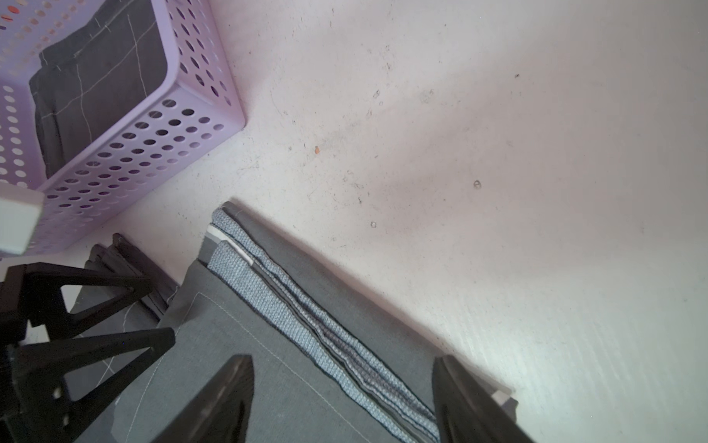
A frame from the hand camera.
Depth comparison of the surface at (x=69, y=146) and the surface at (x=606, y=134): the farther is the surface at (x=69, y=146).
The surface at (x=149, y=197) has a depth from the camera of 0.276 meters.
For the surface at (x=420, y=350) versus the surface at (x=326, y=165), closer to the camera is the surface at (x=420, y=350).
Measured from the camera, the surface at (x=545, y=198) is 0.174 meters away.
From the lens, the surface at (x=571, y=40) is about 0.176 meters away.
